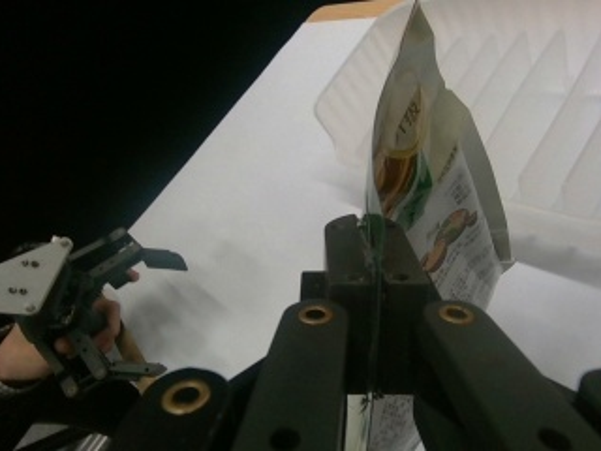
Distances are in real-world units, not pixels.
The vector from pixel (x=307, y=121) to pixel (x=585, y=309) has a length of 35.2 centimetres.
The estimated depth of pixel (x=307, y=121) from the camera is 48.9 centimetres.
Given pixel (x=568, y=29) and pixel (x=585, y=309), the farther one from the lens is pixel (x=568, y=29).
